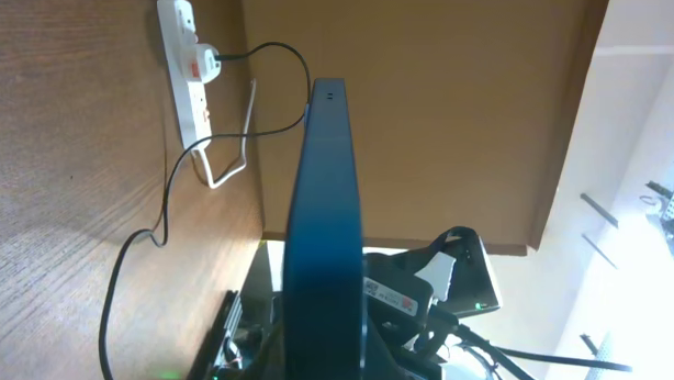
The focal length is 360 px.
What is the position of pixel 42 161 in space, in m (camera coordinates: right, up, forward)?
(-0.240, 0.023, 0.284)

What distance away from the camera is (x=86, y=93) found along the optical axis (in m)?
0.331

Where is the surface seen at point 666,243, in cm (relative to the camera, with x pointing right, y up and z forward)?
(199.7, -32.2, 215.5)

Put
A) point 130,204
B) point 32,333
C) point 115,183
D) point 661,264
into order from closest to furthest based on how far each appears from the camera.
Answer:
point 32,333 → point 115,183 → point 130,204 → point 661,264

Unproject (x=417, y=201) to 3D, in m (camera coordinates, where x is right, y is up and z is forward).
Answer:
(0.219, -0.031, 0.972)

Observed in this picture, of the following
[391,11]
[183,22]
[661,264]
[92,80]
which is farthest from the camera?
[661,264]

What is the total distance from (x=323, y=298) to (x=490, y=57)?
2.929 feet

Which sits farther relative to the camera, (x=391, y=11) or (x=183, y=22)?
(x=391, y=11)

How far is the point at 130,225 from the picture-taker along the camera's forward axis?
1.313 feet

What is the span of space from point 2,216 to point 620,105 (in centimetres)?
275.5

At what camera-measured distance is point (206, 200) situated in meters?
0.619

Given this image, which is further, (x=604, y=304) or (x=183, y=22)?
(x=604, y=304)

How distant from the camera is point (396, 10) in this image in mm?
784

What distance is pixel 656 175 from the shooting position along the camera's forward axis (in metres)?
2.296

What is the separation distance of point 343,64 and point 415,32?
17.7 cm

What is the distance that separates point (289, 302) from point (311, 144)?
45mm

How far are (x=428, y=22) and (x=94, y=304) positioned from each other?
0.794 meters

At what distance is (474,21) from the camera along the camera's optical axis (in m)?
0.787

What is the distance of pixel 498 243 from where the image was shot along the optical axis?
1.015 meters

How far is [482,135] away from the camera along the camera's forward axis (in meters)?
0.890

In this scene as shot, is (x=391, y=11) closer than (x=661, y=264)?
Yes

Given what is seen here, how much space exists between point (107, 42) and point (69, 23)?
0.154 feet

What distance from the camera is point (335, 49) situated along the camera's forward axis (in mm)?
822
